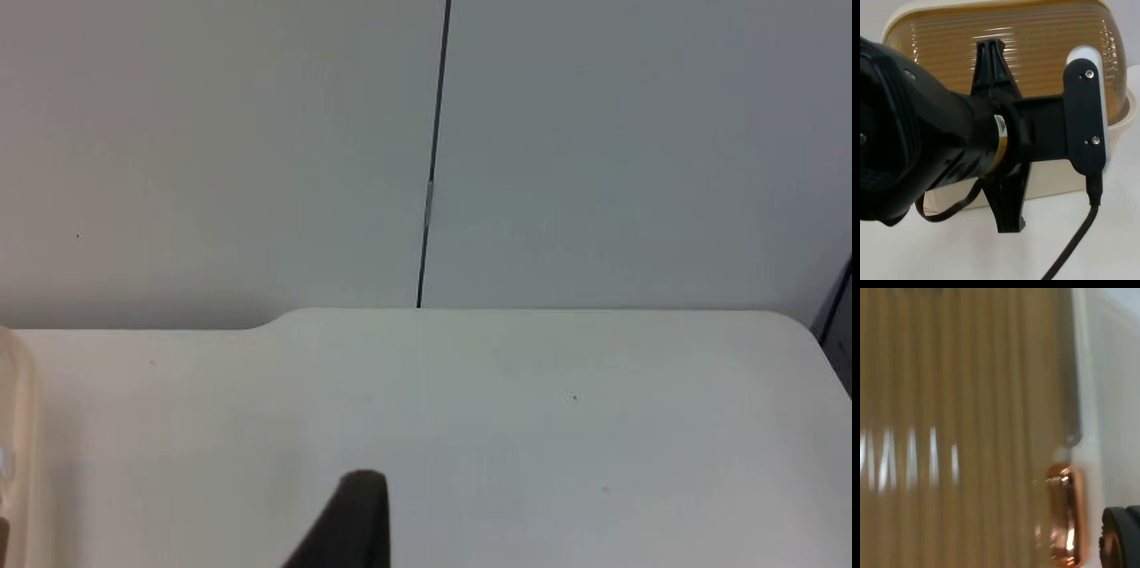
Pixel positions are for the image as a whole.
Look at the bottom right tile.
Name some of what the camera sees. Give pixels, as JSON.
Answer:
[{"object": "copper-coloured shiny latch", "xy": [1065, 516]}]

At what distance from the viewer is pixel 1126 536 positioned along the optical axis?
12.0cm

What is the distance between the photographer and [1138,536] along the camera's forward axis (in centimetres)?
11.7

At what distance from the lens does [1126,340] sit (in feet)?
0.887

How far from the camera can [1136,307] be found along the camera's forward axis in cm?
28.8

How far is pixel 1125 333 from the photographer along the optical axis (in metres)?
0.275

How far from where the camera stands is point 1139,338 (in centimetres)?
28.2

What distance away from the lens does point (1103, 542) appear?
12.3cm
